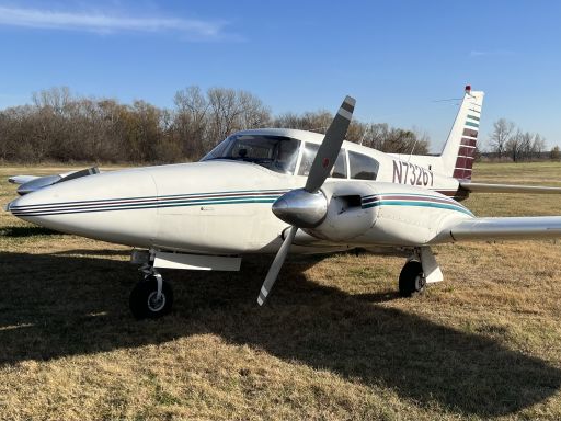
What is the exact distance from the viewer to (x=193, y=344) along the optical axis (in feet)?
17.3

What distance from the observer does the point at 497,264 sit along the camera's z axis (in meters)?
9.44

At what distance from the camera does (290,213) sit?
203 inches

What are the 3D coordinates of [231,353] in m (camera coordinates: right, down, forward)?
(-0.49, 1.43, 5.07)

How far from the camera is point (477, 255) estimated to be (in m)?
10.2

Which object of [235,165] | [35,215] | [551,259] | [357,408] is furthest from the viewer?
[551,259]

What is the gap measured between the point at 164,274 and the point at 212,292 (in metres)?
1.32

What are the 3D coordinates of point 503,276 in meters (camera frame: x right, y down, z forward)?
(3.74, 1.11, 8.52)

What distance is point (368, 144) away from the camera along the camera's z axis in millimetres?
28131

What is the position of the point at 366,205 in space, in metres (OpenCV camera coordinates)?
(0.95, -0.05, 5.62)

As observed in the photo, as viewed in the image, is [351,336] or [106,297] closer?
[351,336]

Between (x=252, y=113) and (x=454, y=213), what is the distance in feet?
185

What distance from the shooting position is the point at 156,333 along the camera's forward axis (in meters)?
5.60

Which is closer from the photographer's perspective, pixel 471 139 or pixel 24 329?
pixel 24 329

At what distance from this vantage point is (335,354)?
5077mm

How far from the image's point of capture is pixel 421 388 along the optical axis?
14.1ft

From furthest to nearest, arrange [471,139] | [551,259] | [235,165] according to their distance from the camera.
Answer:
[471,139] > [551,259] > [235,165]

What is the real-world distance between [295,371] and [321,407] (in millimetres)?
711

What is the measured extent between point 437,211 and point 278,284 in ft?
9.32

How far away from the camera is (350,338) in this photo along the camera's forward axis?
5613mm

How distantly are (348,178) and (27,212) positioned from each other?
4.24m

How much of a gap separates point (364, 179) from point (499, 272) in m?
3.21

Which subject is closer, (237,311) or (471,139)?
(237,311)
